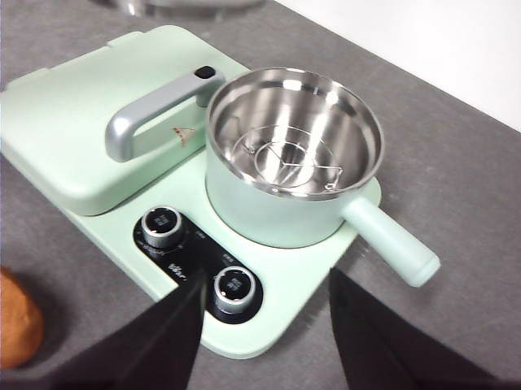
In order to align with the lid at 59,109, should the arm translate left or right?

left

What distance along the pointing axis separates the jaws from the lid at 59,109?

0.259 meters

